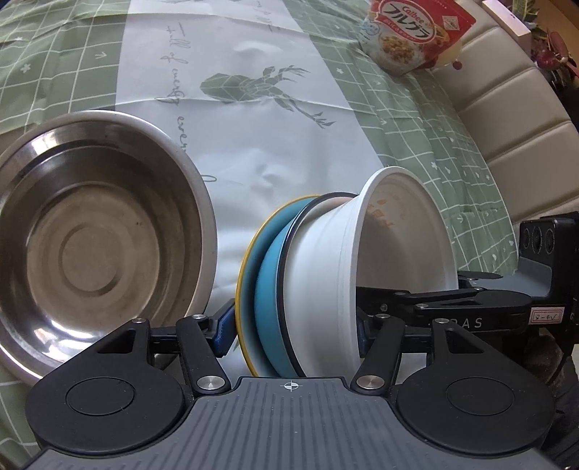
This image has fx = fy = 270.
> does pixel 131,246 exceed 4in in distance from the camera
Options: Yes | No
Yes
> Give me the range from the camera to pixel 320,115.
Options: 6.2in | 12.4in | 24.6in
12.4in
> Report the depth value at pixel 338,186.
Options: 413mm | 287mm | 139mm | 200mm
287mm
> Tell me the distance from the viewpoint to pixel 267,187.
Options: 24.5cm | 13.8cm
24.5cm
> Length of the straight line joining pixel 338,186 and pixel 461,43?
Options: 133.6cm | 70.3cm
70.3cm
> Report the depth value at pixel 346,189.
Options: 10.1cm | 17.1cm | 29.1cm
29.1cm
